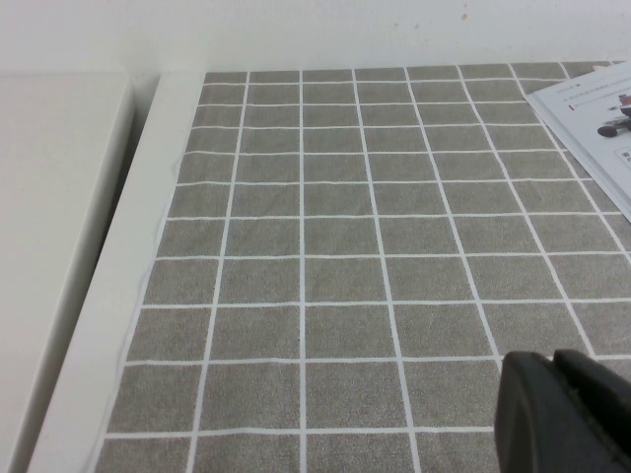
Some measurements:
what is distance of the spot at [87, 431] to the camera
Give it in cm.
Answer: 27.6
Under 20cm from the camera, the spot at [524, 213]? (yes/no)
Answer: No.
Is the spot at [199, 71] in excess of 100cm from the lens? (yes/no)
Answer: No.
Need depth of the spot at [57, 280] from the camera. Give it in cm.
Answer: 35.5
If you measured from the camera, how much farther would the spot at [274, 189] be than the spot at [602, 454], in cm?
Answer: 34.6
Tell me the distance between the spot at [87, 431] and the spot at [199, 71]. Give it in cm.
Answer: 38.5
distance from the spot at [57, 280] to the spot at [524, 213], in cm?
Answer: 29.6
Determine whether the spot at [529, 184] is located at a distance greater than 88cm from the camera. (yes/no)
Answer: No.
